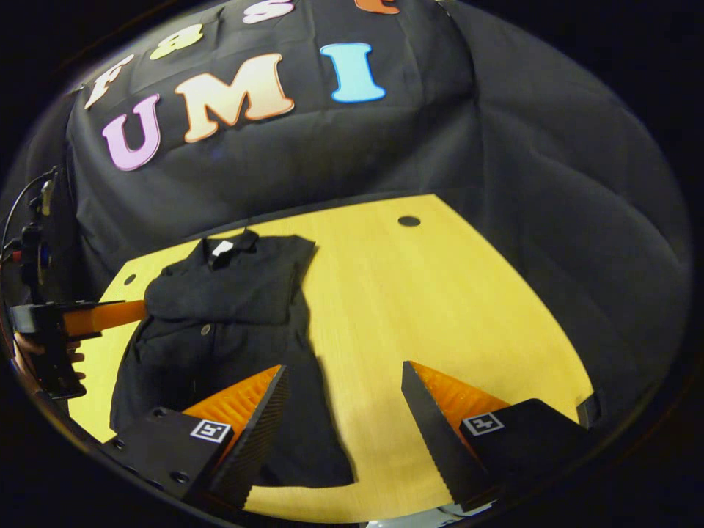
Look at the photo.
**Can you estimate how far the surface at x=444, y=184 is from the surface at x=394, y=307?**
Approximately 72.5 centimetres.

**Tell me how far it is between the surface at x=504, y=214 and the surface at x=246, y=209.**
Approximately 97.8 centimetres.

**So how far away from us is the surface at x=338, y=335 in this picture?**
Approximately 32.5 centimetres.

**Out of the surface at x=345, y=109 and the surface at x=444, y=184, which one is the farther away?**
The surface at x=444, y=184.

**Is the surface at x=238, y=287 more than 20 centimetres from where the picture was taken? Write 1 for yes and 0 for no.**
1

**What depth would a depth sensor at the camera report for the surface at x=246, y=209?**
Approximately 76.7 centimetres.

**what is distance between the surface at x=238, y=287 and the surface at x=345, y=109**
Approximately 66.4 centimetres.

